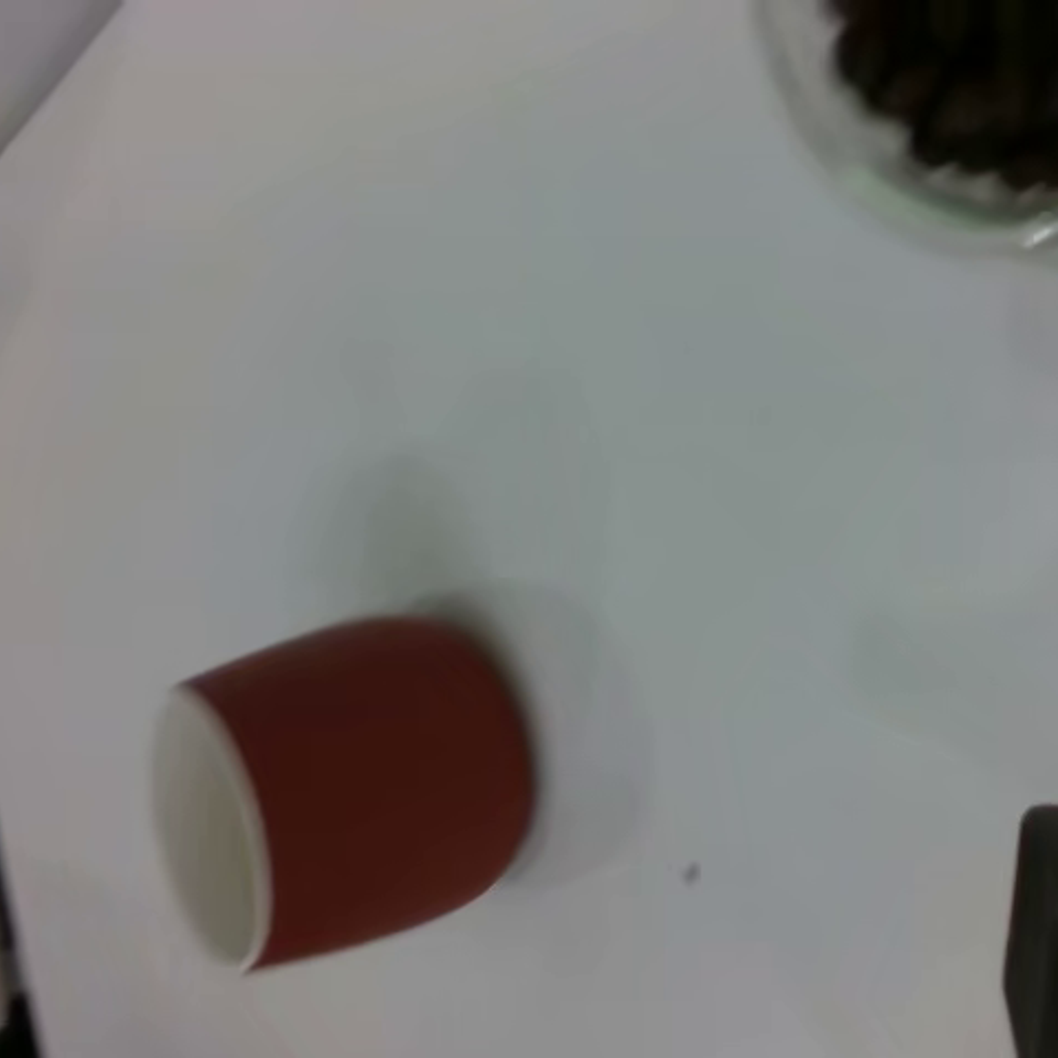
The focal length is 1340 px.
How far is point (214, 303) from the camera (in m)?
0.507
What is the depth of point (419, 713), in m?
0.372
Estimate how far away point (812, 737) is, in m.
0.312
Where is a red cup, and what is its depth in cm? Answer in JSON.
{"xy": [344, 772], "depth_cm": 35.3}
